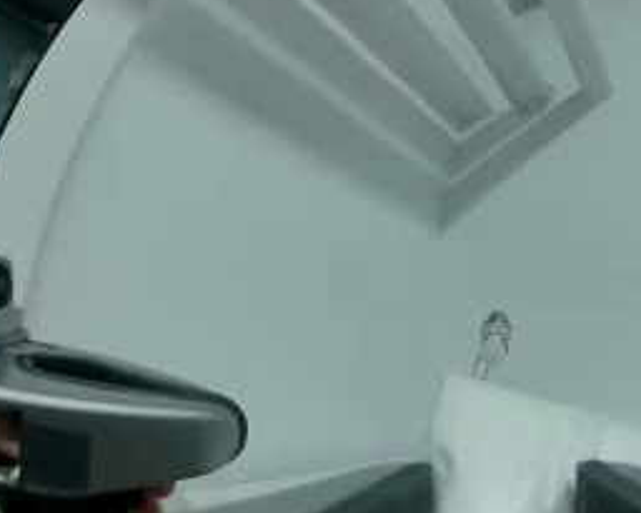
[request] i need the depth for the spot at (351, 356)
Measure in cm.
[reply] 94.1 centimetres
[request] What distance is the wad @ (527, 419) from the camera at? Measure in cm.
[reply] 10.9 centimetres
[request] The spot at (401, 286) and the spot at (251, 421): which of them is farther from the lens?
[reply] the spot at (401, 286)
